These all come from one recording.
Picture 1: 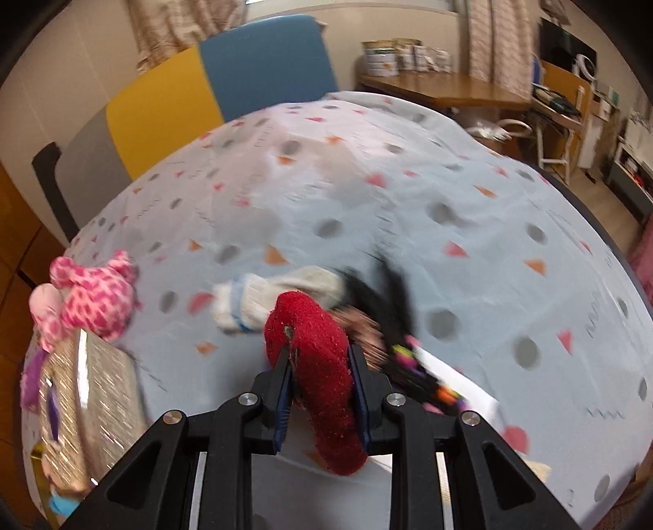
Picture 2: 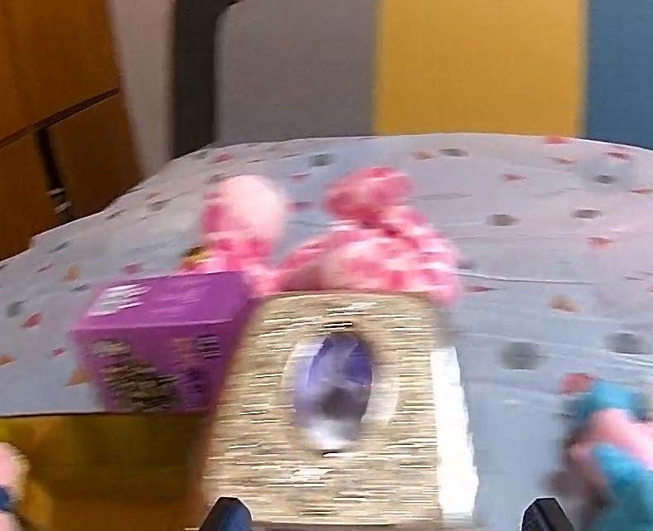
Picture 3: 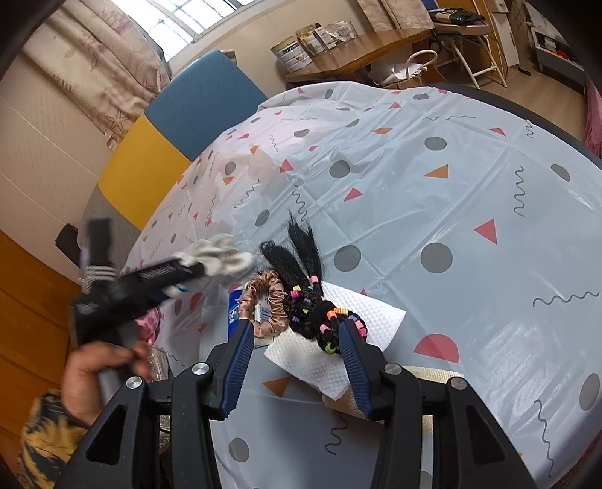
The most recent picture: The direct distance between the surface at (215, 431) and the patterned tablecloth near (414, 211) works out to 0.344 m.
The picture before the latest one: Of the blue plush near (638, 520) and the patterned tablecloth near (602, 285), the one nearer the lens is the blue plush.
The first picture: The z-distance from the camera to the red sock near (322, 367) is 0.097 m.
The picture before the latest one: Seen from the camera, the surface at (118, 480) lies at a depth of 0.312 m.
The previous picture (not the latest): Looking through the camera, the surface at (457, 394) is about 0.224 m away.
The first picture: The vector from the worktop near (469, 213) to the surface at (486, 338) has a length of 0.163 m.
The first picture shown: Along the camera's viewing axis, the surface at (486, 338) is 0.186 m out.
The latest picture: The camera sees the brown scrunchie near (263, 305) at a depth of 0.234 m.
